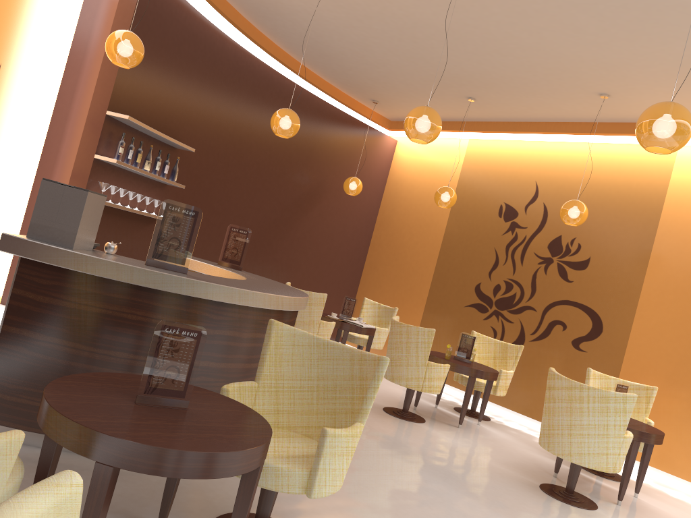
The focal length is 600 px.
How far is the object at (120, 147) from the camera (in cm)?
601.3
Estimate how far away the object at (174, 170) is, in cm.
697.8
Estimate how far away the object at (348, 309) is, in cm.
838.8
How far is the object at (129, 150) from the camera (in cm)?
618.0
